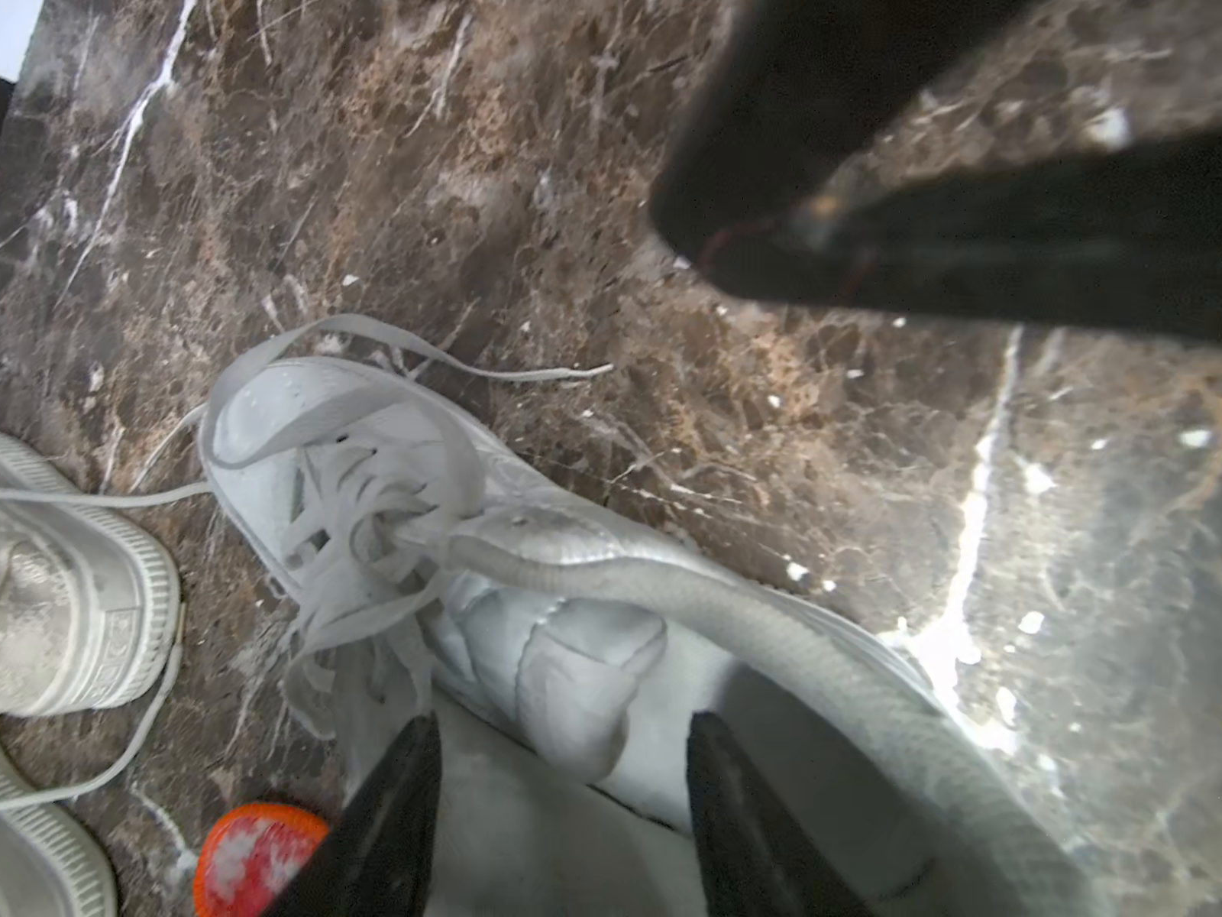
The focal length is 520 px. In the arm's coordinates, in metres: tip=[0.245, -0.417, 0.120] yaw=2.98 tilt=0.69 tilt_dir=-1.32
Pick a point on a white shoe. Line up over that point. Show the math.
White shoe: at (21, 864)
Where the gripper would land: (643, 630)
Offset right in the picture ≈ -0.288 m
Offset up in the picture ≈ -0.109 m
Picture right, in the arm's axes = (cos(yaw), sin(yaw)) = (cos(2.98), sin(2.98)) = (-0.987, 0.161)
Picture up, in the arm's axes = (-sin(yaw), cos(yaw)) = (-0.161, -0.987)
Move = offset right · picture right + offset up · picture up = -0.288 · (-0.987, 0.161) + (-0.109) · (-0.161, -0.987) = (0.302, 0.061) m
Goal = tip + move = (0.245, -0.417) + (0.302, 0.061) = (0.547, -0.356) m
Distance to move = √(0.302² + 0.061²) = 0.308 m
Already lined up (within 0.02 m)? 0.308 ≥ 0.02, so no
